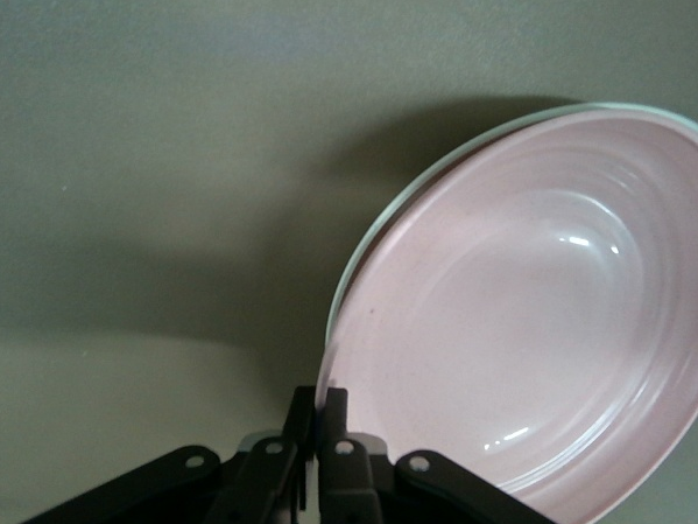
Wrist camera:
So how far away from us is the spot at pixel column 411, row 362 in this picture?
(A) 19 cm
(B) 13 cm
A
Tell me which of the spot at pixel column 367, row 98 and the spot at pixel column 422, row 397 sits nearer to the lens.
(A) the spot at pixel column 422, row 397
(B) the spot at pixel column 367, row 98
B
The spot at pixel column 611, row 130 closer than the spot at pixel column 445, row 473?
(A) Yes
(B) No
B
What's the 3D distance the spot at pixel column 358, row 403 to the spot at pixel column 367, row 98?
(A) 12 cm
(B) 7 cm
A
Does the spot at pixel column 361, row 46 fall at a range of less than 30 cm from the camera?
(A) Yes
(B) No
A
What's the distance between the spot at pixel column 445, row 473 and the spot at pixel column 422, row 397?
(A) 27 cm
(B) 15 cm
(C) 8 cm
C
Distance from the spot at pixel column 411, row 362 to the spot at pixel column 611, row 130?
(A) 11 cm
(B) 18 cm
A
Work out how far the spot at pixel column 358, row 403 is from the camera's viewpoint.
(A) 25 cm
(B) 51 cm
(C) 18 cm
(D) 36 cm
C
